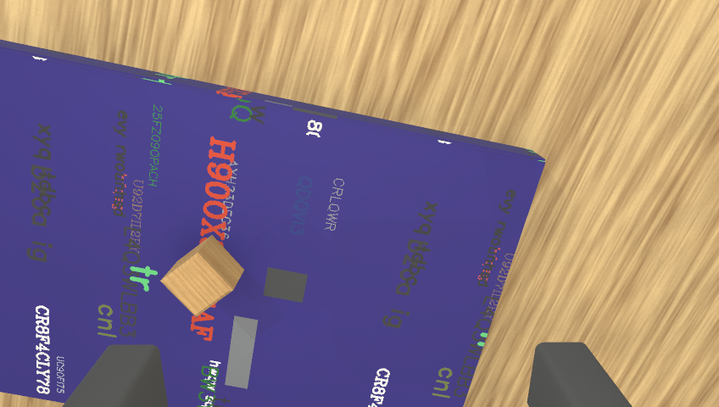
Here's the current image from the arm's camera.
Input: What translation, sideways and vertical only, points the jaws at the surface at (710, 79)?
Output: Approximately 0.150 m right and 0.045 m up.
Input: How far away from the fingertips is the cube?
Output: Looks like 0.111 m.
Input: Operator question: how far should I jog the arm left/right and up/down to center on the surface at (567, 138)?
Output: Move the gripper 0.095 m right and 0.020 m up.
